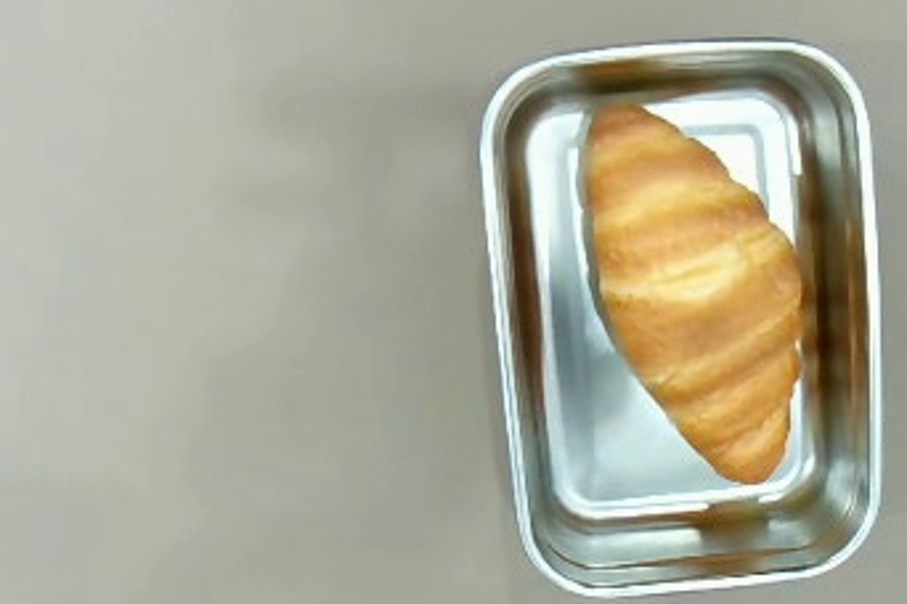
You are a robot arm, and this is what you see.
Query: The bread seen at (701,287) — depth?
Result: About 0.314 meters.
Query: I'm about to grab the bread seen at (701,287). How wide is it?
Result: About 0.070 meters.
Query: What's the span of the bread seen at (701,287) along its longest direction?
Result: About 0.126 meters.
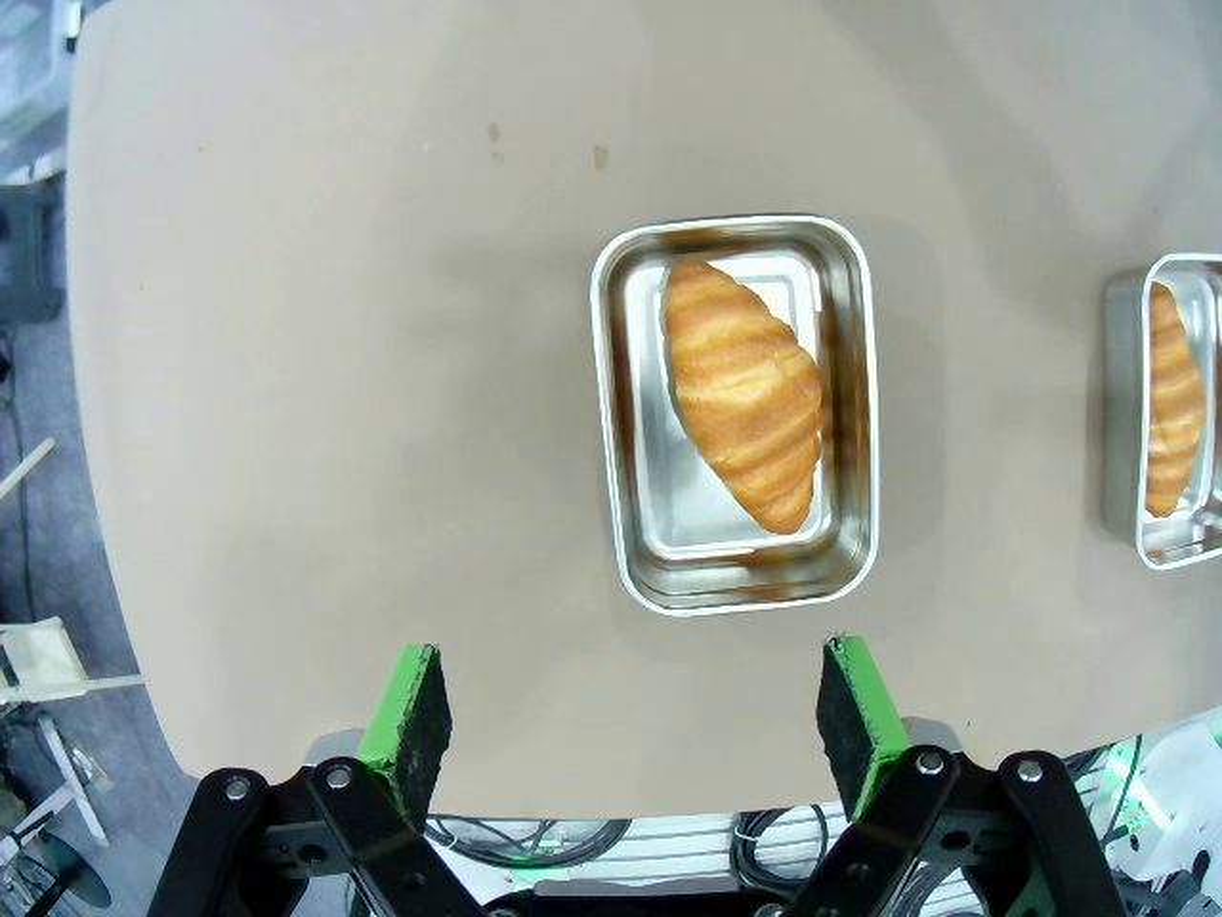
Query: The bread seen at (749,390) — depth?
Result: About 0.314 meters.
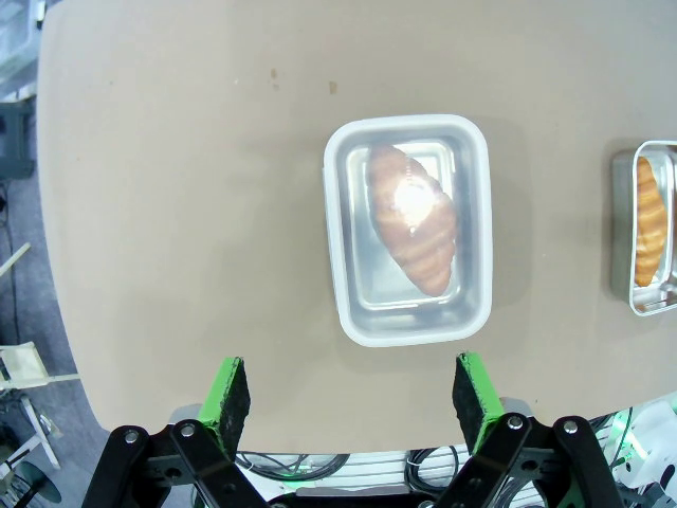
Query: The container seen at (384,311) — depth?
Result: About 0.386 meters.
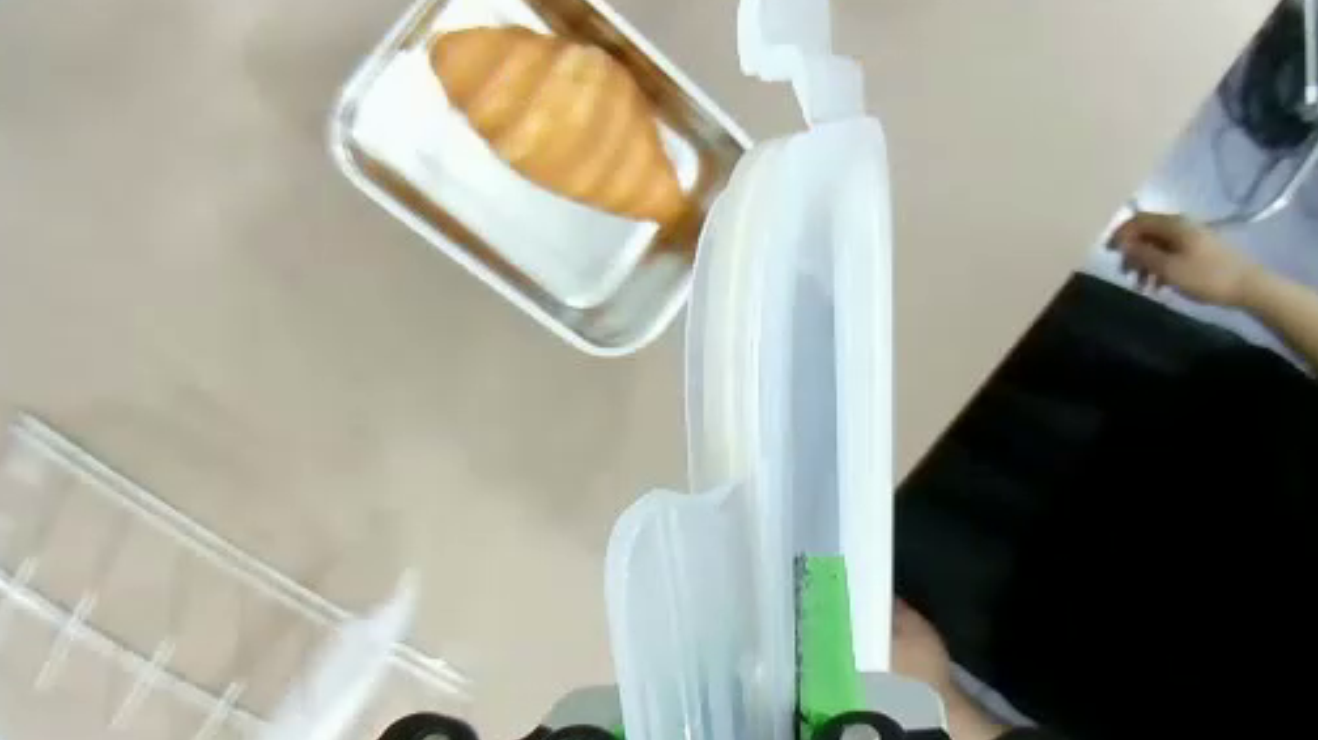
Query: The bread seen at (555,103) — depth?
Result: About 0.406 meters.
